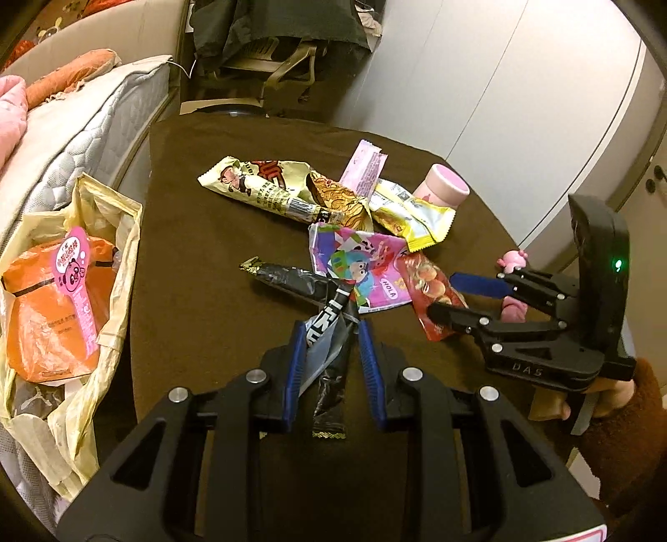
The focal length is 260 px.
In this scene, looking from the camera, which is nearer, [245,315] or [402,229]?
[245,315]

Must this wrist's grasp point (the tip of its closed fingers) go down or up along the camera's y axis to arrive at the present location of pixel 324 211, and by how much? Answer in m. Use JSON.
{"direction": "up", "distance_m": 0.076}

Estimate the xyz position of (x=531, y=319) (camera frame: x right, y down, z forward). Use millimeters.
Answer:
(264, 70, 254)

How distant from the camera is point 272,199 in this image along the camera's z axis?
186 mm

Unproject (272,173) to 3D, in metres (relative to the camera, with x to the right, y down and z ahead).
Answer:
(-0.050, -0.081, 0.208)

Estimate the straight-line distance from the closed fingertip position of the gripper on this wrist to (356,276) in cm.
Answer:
6.2

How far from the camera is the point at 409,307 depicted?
0.636ft

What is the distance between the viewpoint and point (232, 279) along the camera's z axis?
0.158 meters

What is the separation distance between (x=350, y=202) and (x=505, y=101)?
68.2 centimetres

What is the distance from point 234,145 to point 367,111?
1128 mm

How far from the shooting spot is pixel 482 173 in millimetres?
620

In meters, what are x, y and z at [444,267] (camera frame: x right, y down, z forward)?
(0.117, 0.002, 0.246)

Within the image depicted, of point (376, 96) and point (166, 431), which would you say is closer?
point (166, 431)

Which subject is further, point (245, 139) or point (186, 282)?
point (245, 139)

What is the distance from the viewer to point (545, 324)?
0.123m

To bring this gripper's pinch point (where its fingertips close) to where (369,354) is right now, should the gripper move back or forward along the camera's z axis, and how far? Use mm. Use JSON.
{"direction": "back", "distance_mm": 40}

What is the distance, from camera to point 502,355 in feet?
0.380

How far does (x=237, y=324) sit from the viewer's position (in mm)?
142

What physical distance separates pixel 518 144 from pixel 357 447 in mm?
738

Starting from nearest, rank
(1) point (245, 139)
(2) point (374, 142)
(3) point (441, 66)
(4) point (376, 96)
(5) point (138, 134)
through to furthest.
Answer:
(1) point (245, 139) → (2) point (374, 142) → (5) point (138, 134) → (3) point (441, 66) → (4) point (376, 96)

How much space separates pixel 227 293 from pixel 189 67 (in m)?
1.217

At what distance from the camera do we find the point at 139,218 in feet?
0.508

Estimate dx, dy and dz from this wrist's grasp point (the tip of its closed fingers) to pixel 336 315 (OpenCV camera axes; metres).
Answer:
(0.003, -0.008, 0.006)

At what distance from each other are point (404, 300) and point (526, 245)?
0.568m

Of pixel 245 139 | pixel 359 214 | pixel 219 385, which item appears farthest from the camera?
pixel 245 139

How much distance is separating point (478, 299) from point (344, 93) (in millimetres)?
1529

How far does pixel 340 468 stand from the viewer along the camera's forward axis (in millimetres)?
107
